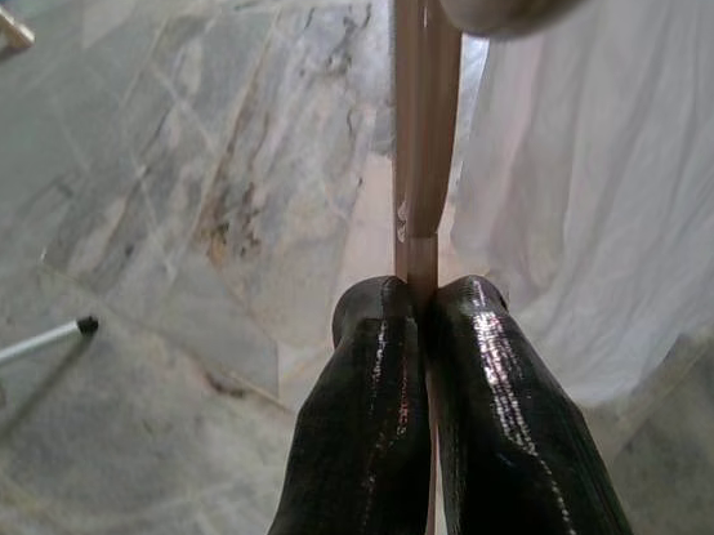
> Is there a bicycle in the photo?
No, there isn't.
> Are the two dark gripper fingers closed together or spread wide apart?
Closed together
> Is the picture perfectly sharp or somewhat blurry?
Somewhat blurry
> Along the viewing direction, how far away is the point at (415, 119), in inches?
Depth: 3.1 inches.
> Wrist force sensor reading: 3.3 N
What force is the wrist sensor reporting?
The wrist sensor is reporting a force of 3.3 N.
